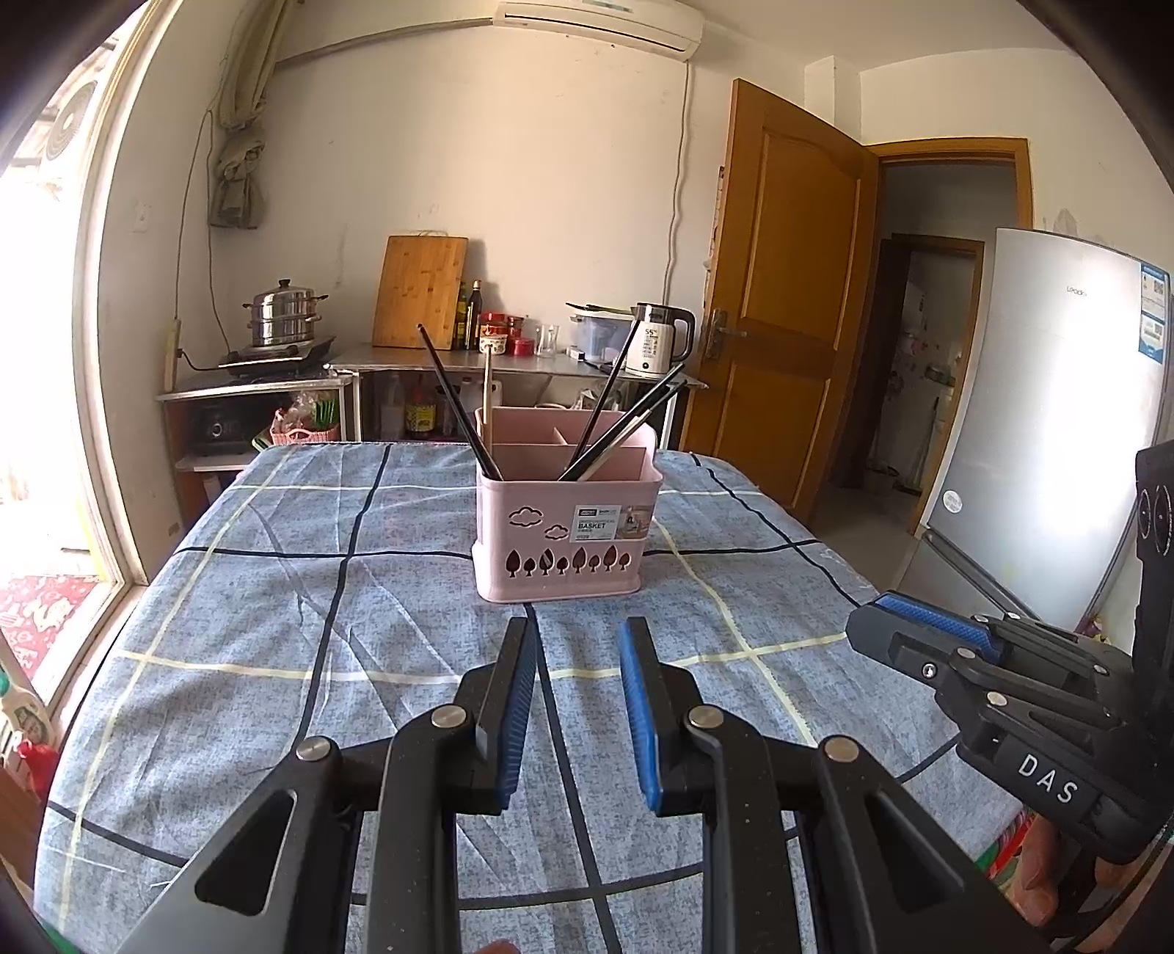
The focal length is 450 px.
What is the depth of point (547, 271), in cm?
155.1
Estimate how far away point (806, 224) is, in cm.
130.3
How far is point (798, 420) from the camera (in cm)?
170.6
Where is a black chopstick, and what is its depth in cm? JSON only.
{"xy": [491, 472], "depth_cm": 32.6}
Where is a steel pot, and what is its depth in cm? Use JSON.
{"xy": [283, 312], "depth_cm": 110.0}
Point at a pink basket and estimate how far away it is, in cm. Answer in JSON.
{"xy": [548, 538], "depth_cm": 35.8}
